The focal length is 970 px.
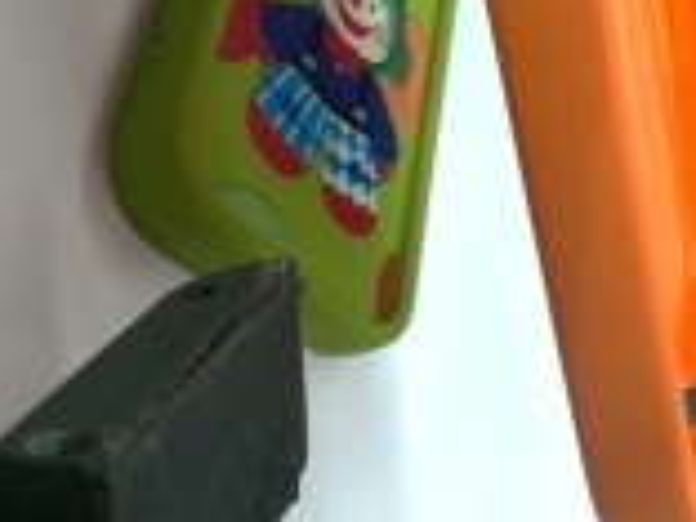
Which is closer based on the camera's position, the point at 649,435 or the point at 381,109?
the point at 649,435

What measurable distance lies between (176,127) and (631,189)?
0.319ft

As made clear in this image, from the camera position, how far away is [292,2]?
195 millimetres

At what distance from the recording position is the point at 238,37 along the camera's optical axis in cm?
18.0

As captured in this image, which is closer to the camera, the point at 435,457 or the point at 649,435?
the point at 649,435

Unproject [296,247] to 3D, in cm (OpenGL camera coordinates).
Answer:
(-0.8, 0.3, -18.7)

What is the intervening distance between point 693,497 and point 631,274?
2.7 centimetres

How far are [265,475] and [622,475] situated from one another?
0.114ft

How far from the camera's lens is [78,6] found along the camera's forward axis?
16.6cm

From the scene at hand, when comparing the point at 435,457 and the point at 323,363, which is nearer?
the point at 323,363

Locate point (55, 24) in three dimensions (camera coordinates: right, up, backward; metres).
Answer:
(-0.043, 0.036, -0.162)

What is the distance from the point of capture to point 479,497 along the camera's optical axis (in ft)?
0.859

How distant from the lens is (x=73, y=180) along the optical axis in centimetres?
16.1

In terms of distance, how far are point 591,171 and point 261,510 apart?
42 mm

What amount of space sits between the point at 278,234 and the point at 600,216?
10.5 cm

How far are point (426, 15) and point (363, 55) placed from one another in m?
0.035

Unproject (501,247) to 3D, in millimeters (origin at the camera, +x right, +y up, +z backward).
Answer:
(47, 4, -291)

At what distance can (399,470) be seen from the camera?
9.03 inches

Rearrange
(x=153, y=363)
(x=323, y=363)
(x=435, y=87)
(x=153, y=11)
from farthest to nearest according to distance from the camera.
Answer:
(x=435, y=87) → (x=323, y=363) → (x=153, y=11) → (x=153, y=363)

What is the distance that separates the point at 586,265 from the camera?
8.7 cm

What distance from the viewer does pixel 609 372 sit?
0.296ft

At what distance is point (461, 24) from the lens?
11.18 inches

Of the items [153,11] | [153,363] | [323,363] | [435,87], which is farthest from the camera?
[435,87]
